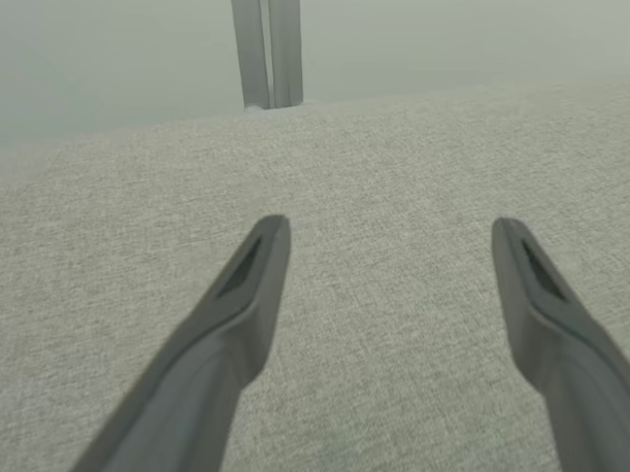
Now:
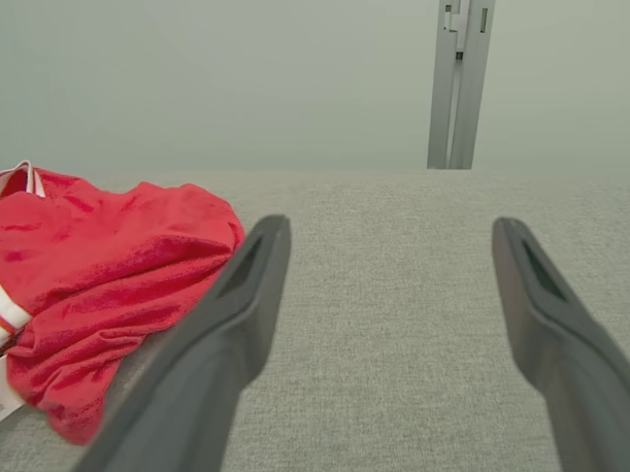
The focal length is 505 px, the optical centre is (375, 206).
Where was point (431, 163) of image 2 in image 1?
[249, 96]
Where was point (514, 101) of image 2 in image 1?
[342, 3]
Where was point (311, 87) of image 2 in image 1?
[46, 4]
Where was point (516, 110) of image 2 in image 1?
[346, 16]
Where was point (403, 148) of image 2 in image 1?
[207, 81]
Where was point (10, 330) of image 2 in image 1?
out of view
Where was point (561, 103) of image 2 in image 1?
[400, 2]
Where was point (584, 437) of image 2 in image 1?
on the gripper
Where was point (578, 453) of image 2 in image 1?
on the gripper
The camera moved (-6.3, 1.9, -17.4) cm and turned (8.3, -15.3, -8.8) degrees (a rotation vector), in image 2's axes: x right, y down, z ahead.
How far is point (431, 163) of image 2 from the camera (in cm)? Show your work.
In image 1: (249, 96)
Lens distortion: small
Without the rotation = (249, 96) rotated by (-8.3, 15.3, 8.8) degrees = (399, 166)
Disparity in x = 399 − 431 = -32 px
Pixels from centre = 399 − 375 = 24 px
Depth = (focal length × move right − pixels from centre × move ahead) / disparity = (505 × (-6.3) − 24 × (-17.4)) / (-32) = (-3181.5 − (-417.6)) / (-32) = -2763.9 / (-32) = 86.4 cm
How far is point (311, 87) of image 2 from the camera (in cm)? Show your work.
In image 1: (46, 4)
Lens distortion: too large to triangulate
Estimated depth ≈ 78.8 cm
